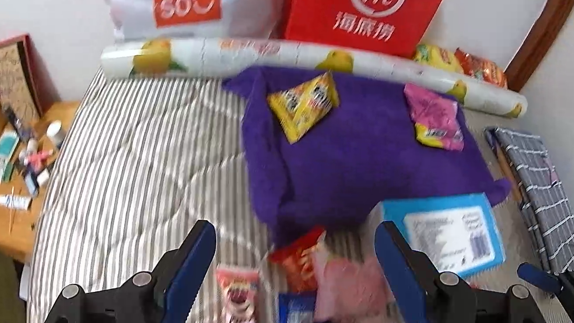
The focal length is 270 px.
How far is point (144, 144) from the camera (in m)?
0.27
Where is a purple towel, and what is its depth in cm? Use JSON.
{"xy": [361, 155], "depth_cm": 32.5}
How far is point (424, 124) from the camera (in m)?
0.36
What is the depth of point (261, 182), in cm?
23.1
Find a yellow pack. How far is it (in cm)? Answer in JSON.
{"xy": [301, 106], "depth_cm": 31.1}
